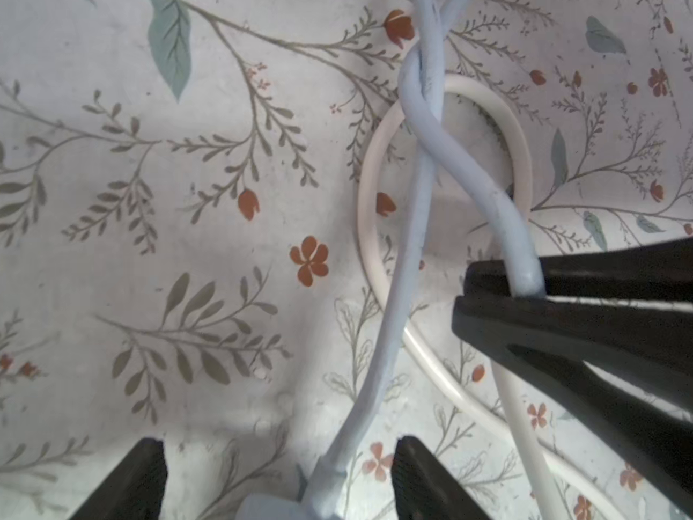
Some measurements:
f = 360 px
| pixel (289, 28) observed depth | 133 millimetres |
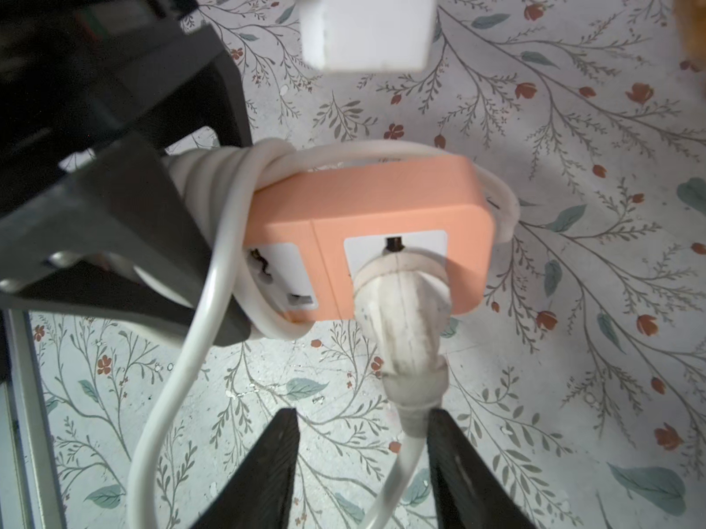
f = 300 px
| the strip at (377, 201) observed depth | 92 millimetres |
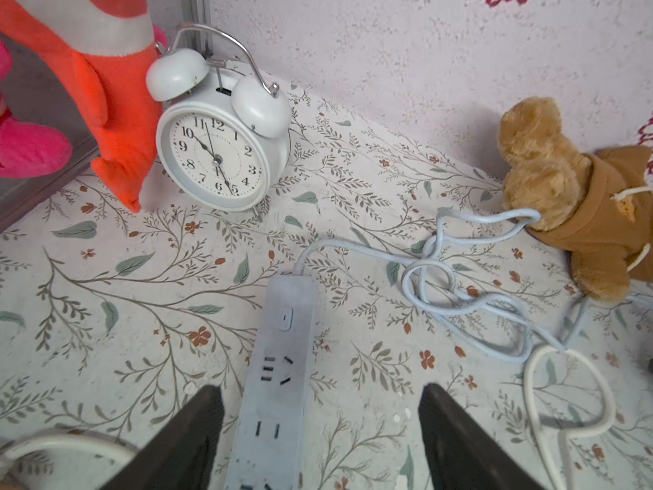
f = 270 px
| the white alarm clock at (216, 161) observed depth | 243 millimetres |
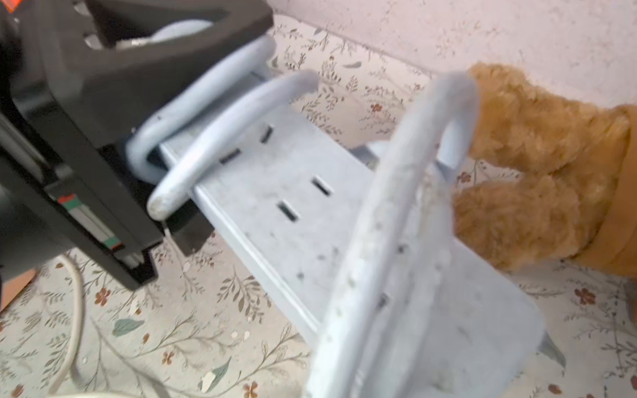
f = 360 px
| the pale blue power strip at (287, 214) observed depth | 102 millimetres |
